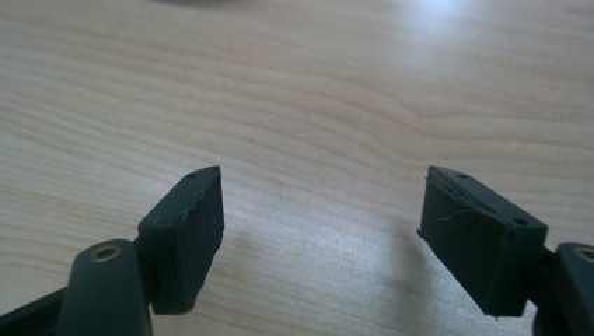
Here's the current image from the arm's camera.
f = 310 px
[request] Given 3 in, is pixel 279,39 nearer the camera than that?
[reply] no
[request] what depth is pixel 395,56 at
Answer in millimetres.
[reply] 164 mm
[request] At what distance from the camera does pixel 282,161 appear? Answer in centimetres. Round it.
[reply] 13 cm
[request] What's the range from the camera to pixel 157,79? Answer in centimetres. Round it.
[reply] 16 cm
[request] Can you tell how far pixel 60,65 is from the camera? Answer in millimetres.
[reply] 172 mm
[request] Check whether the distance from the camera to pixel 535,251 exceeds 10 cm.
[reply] no
